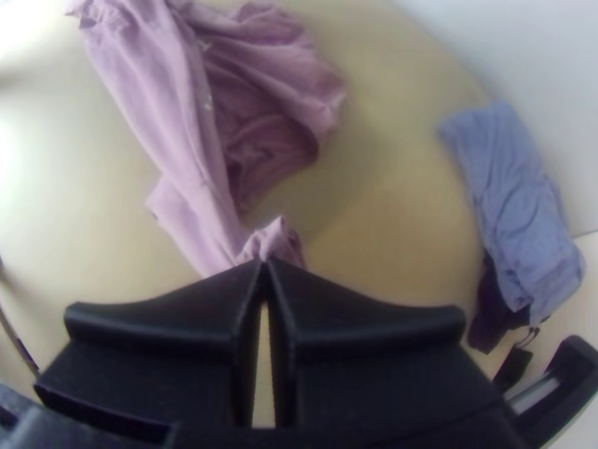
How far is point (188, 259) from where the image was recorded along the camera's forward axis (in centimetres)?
25.6

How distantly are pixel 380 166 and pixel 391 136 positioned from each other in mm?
46

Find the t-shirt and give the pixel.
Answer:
[273, 240]

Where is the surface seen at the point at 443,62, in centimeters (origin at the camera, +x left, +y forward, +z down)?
(-25.0, 37.5, -25.6)

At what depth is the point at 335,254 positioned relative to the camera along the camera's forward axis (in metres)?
0.290

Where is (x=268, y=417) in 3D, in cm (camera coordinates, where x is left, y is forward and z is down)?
(2.4, 24.5, 20.2)

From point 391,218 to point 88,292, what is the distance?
0.337 m

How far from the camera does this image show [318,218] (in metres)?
0.292

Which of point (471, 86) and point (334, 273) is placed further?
point (471, 86)

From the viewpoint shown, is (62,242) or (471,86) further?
(471,86)

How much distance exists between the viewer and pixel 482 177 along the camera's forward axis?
313mm

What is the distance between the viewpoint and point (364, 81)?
1.091ft

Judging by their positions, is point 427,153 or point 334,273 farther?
point 427,153

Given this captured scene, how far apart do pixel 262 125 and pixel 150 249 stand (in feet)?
0.565

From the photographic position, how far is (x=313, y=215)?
291 millimetres

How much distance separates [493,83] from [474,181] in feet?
1.307

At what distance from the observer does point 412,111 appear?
0.340 m

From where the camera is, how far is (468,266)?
321mm
